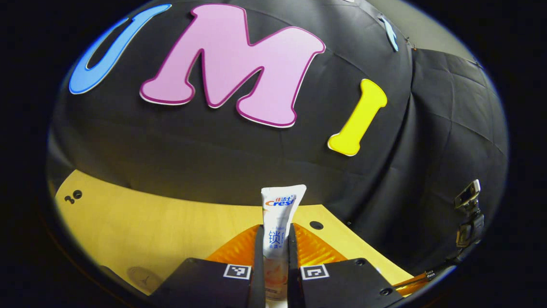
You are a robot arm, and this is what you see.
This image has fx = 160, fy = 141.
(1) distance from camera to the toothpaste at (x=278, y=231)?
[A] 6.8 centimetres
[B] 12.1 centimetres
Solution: B
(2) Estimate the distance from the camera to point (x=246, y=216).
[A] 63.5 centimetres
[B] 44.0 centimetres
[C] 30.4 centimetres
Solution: B
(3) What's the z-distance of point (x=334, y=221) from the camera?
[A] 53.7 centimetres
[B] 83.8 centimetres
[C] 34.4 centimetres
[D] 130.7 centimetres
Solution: A
